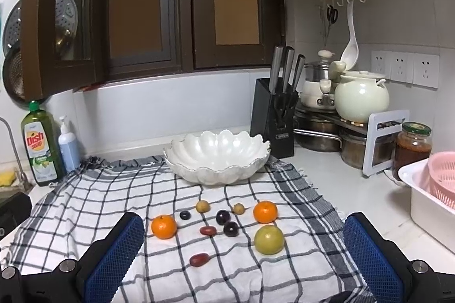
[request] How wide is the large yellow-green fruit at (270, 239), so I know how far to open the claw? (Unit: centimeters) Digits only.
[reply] 4.5
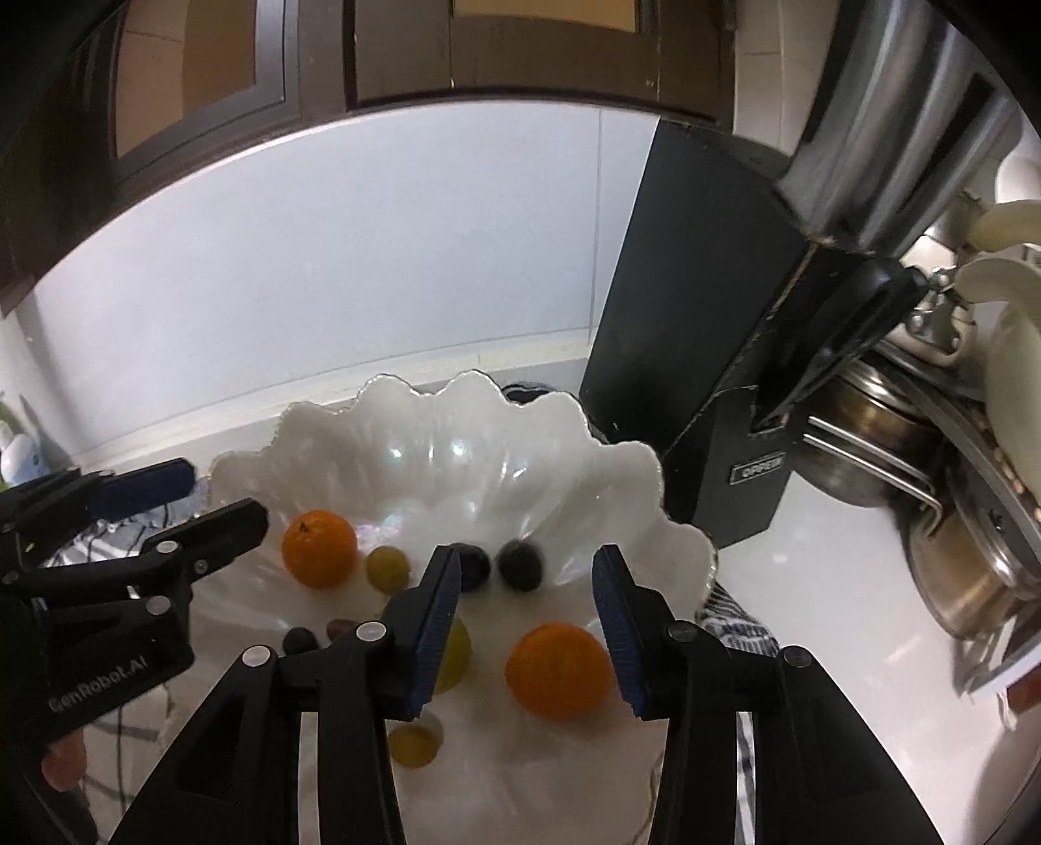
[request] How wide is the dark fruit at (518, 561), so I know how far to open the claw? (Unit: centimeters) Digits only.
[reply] 2.4
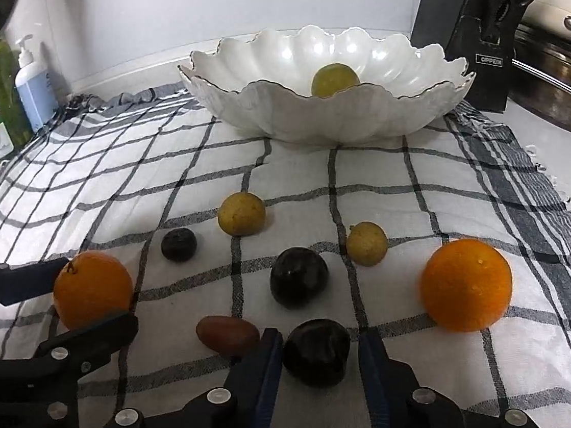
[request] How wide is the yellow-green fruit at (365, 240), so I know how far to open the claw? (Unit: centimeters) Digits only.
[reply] 2.1
